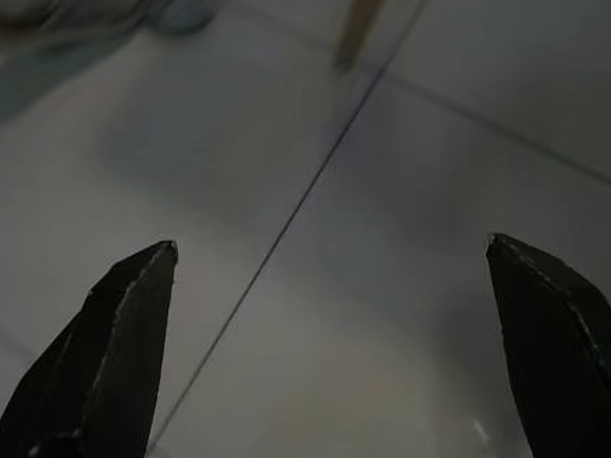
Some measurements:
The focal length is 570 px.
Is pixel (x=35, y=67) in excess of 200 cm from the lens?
No.
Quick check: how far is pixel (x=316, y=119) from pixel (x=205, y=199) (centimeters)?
The 3D distance between pixel (x=316, y=119) and pixel (x=205, y=199) comes to 19.8 cm.
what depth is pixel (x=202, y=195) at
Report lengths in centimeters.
The range from the camera to pixel (x=202, y=195) is 79.9 cm.
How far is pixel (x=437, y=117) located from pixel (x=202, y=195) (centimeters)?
The Euclidean distance from pixel (x=437, y=117) to pixel (x=202, y=195) measures 35.6 cm.
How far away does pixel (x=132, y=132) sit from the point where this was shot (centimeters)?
The distance from the camera to pixel (x=132, y=132) is 83.2 cm.
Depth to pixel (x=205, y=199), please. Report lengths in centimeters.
The image puts pixel (x=205, y=199) at a depth of 79.7 cm.
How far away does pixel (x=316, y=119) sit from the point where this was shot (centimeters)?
Relative to the camera, pixel (x=316, y=119) sits at a depth of 80.8 cm.
